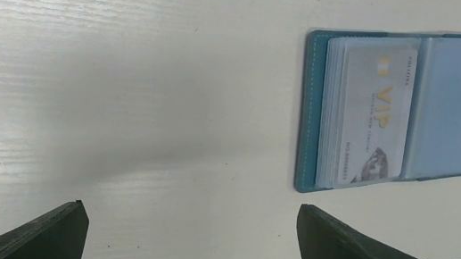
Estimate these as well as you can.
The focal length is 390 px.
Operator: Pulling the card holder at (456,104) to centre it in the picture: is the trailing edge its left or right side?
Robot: right
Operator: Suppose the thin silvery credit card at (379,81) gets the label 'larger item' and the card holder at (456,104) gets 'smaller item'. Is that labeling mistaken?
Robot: yes
